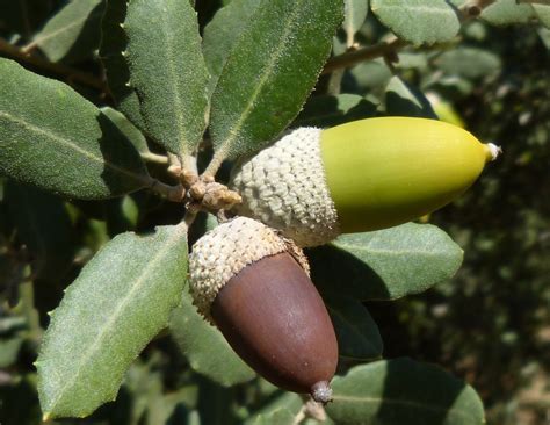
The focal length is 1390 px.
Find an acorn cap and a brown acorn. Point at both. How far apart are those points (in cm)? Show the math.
Acorn cap: pixel (289, 189), depth ≈ 19.6 cm
Brown acorn: pixel (266, 305), depth ≈ 18.5 cm
Difference across the image ≈ 1.6 cm
Depth difference = 19.6 - 18.5 = 1.1 cm
Total distance = √(difference across the image² + depth difference²) = √(1.6² + 1.1²) = 1.9 cm
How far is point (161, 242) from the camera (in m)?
0.197
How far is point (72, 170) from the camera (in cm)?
19.8
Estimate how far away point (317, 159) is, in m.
0.197
